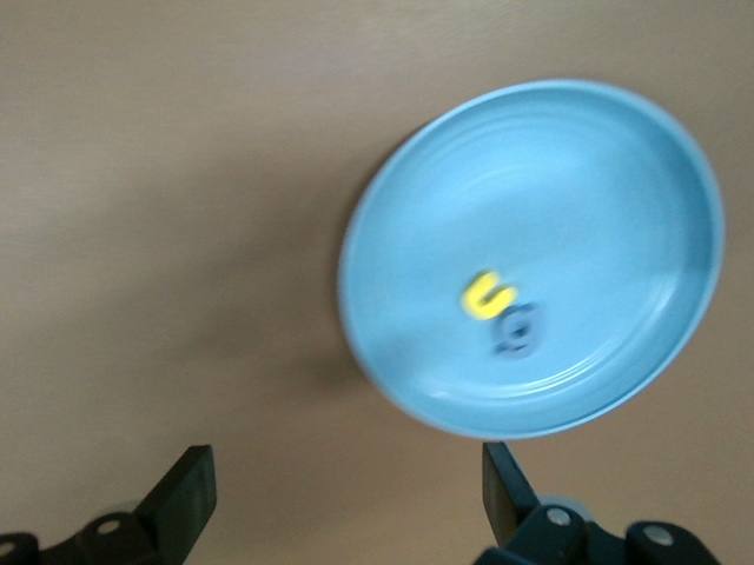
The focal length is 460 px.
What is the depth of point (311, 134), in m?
0.229
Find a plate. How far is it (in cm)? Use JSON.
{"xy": [533, 252], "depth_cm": 25.1}
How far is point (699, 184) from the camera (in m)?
0.223
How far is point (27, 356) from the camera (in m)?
0.266
